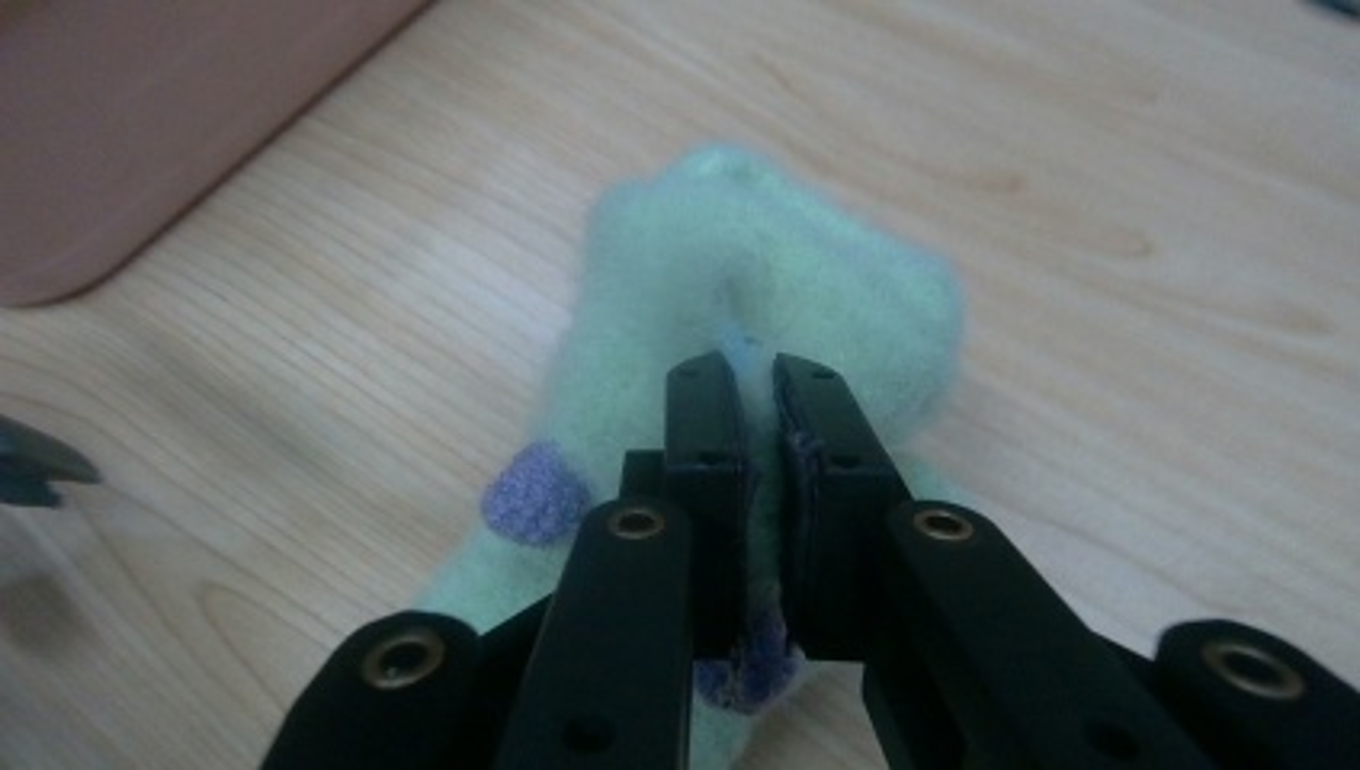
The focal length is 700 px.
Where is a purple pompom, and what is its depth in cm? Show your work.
Position in the image: (537, 502)
Edge pixels: (504, 535), (570, 469)
Size in pixels = √((570 − 504)² + (535 − 469)²) = 93 px
Actual size ≈ 1.2 cm
Depth = focal length × actual size / size in pixels = 700 × 1.2 / 93 = 9.0 cm
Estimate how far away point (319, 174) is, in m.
0.216
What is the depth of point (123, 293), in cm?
19.7
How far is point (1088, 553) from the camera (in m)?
0.169
